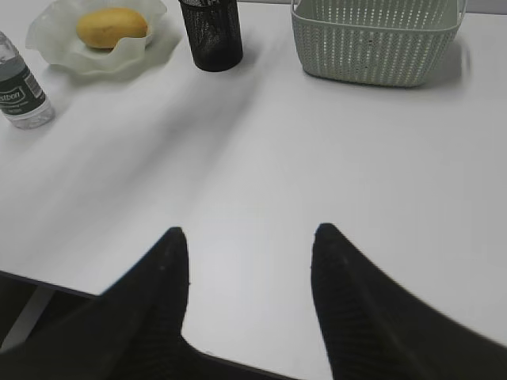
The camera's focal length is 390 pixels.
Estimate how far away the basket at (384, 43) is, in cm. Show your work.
Actual size ~ 17.8 cm
Edge pixels: (295, 43), (449, 43)
Size in pixels = 449 - 295 = 154 px
Depth = focal length * actual size / size in pixels = 390 * 17.8 / 154 = 45.1 cm
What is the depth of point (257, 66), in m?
0.56
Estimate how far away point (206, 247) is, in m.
0.38
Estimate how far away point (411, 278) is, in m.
0.35
